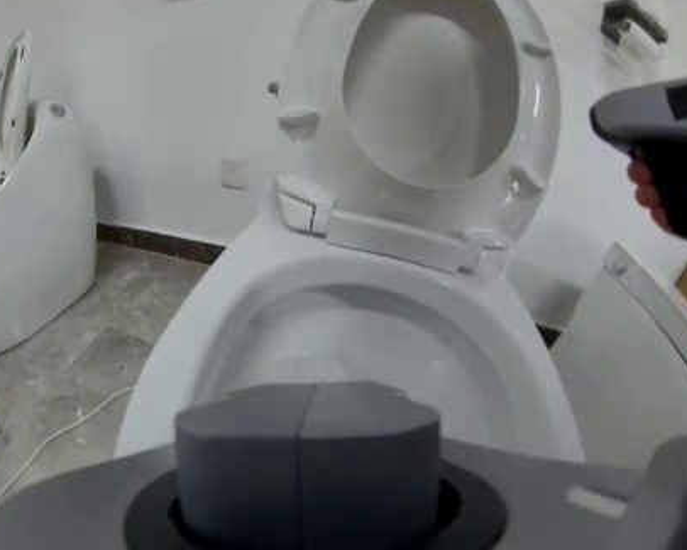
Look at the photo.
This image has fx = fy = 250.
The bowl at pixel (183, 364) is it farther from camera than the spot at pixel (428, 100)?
No
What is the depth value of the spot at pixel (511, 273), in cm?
It's about 79.0 cm away.
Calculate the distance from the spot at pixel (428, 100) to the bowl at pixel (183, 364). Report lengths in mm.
Best guess: 414 mm.
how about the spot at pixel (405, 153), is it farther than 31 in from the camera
No
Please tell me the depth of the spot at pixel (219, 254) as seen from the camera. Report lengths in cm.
I'd say 84.6 cm.
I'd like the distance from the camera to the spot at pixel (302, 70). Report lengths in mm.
Estimated at 263 mm.
